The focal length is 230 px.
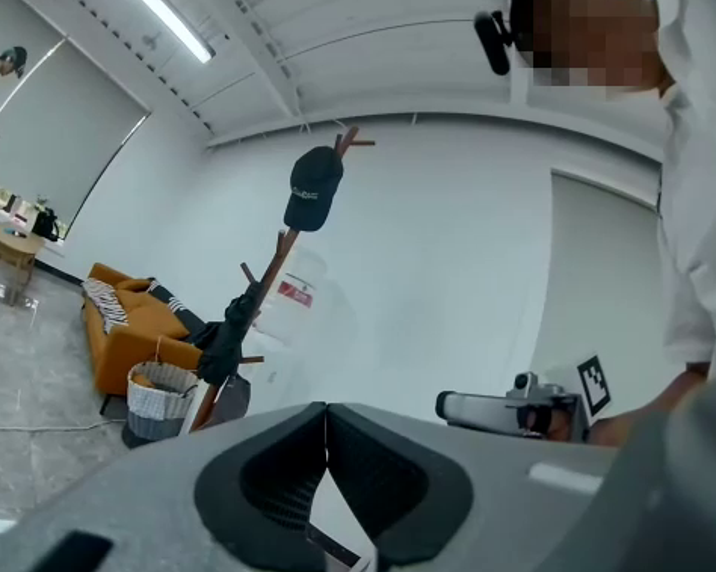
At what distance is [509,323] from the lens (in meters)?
0.918

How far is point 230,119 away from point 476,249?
334.3 centimetres

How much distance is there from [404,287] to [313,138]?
182.2cm

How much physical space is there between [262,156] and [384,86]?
145.0 cm

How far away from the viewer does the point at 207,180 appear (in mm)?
2473

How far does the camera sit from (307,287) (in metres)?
1.052

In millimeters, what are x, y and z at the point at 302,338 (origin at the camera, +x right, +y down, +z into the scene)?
(-286, 279, 1151)

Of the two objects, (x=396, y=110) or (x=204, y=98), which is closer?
(x=396, y=110)

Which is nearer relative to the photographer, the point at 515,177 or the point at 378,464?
the point at 378,464

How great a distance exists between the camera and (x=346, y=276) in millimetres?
1250

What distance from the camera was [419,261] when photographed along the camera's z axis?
3.805ft

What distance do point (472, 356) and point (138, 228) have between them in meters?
3.827

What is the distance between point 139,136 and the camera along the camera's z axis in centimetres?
186.1

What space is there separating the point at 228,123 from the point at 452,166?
300.7 centimetres

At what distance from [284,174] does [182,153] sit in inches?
84.49

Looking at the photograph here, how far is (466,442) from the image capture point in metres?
0.063

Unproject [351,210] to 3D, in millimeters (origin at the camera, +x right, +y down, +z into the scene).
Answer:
(-37, -487, 1435)

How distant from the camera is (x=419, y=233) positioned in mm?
1224

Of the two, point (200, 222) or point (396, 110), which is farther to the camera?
point (200, 222)

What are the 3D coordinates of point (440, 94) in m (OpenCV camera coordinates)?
(0.661, -1.435, 1.418)

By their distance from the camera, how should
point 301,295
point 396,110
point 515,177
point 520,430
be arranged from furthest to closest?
1. point 396,110
2. point 515,177
3. point 301,295
4. point 520,430

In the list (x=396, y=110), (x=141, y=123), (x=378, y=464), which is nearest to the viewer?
(x=378, y=464)

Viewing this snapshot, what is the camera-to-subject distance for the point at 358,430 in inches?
3.03
